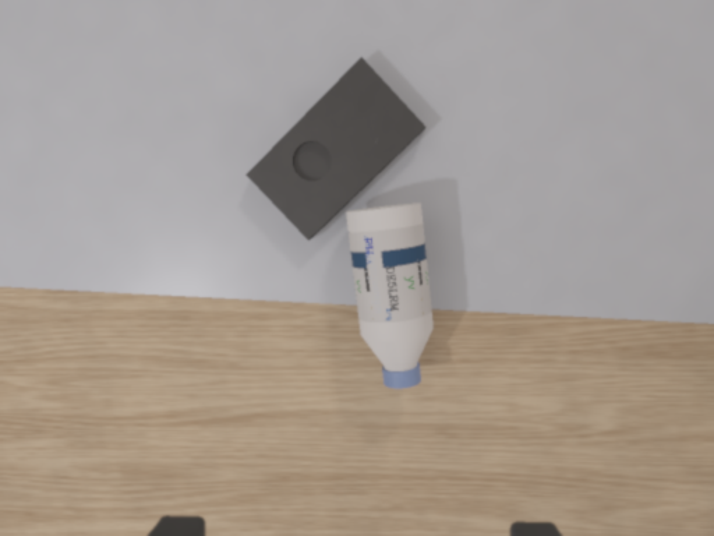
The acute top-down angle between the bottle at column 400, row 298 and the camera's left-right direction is 83°.
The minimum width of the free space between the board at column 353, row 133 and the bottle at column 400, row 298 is 6mm.
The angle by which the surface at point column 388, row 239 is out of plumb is 86°.
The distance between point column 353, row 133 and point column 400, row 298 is 132mm.
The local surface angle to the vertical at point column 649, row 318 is 86°.
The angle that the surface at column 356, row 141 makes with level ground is 0°.
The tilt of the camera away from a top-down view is 10°.
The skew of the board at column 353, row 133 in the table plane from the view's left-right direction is 44°.
